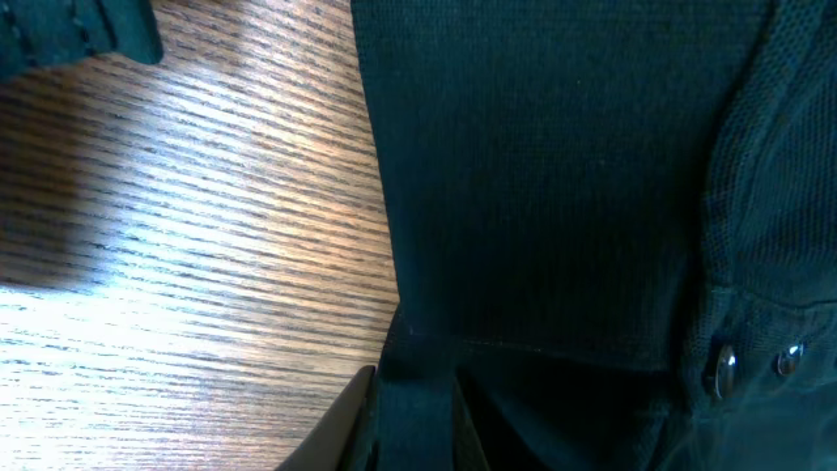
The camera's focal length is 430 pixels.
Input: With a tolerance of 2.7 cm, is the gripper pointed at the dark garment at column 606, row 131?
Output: no
